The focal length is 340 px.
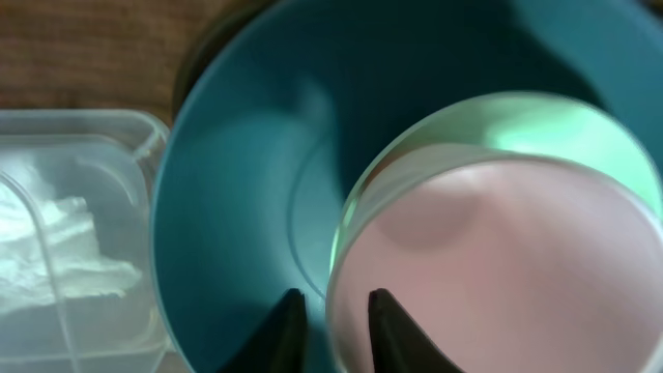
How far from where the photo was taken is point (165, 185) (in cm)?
11.0

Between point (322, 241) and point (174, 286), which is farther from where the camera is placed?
point (322, 241)

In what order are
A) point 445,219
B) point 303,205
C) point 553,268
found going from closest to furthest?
point 553,268
point 445,219
point 303,205

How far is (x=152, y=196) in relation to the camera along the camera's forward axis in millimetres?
109

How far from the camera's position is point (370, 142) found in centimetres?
15.4

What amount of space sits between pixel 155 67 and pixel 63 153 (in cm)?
5.1

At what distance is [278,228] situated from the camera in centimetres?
16.0

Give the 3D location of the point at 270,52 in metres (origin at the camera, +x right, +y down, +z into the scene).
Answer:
(-0.021, -0.044, 0.110)

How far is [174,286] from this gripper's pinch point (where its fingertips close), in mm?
63

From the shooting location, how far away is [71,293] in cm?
15.0

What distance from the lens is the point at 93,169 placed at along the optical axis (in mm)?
146

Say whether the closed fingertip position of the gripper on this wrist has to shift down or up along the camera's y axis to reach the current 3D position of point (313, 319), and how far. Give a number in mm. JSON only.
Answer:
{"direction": "down", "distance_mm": 35}

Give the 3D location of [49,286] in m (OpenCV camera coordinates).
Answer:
(-0.125, 0.044, 0.147)

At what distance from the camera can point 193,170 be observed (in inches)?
4.65

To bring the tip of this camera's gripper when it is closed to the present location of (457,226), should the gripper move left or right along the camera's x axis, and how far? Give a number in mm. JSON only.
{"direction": "right", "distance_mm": 50}

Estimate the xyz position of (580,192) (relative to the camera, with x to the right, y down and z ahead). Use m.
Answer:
(0.079, 0.002, 0.107)

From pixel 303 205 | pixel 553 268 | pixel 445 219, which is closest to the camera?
pixel 553 268

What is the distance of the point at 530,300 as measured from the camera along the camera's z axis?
0.115m

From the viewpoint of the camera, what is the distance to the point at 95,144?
0.146 meters

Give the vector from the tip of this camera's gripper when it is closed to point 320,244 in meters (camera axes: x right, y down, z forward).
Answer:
(-0.006, -0.006, 0.071)

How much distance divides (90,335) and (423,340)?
0.601 feet

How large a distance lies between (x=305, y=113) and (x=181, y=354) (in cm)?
10.5

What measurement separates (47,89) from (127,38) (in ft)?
0.144

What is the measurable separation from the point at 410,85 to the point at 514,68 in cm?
4.1

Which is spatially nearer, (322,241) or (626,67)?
(626,67)

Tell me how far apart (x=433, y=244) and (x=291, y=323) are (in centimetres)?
7.7

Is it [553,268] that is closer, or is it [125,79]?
[553,268]
